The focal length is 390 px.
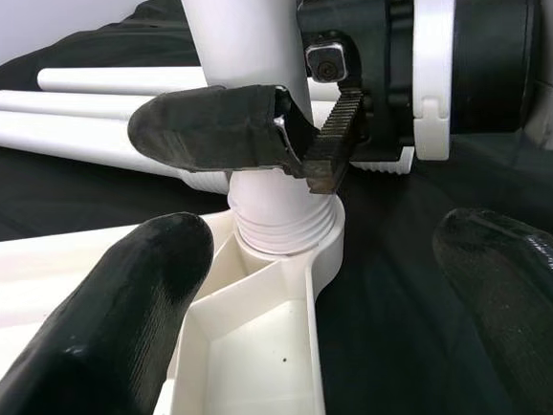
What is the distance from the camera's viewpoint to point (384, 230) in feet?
0.707

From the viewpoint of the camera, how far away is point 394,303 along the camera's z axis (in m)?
0.187

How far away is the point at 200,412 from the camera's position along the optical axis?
15.6 cm

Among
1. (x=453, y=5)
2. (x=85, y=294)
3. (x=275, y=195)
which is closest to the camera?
(x=85, y=294)

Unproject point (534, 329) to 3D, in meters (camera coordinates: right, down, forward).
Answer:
(0.043, 0.020, 0.063)

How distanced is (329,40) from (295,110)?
2.7 centimetres

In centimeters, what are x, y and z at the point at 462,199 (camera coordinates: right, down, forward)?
(10.7, -0.5, 21.9)

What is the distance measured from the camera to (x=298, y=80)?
0.420 ft

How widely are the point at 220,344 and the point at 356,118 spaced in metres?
0.118

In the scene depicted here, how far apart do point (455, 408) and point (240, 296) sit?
97 mm

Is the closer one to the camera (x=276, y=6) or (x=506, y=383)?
(x=506, y=383)

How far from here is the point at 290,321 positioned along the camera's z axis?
0.575 feet

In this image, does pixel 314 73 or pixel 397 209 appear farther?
pixel 397 209

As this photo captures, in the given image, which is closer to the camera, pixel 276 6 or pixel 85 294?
pixel 85 294

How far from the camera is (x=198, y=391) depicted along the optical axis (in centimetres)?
15.8

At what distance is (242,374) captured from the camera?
0.540ft

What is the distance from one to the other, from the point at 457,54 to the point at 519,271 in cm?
6.6

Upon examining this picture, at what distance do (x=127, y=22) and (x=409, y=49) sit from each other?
0.591 metres

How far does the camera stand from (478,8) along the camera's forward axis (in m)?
0.103

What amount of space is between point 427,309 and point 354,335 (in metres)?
0.036

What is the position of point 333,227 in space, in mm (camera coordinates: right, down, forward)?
(26, 9, 175)

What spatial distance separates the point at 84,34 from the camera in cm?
54.7

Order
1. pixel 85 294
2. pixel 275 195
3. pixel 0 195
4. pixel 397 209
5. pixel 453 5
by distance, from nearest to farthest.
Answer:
pixel 85 294 < pixel 453 5 < pixel 275 195 < pixel 397 209 < pixel 0 195
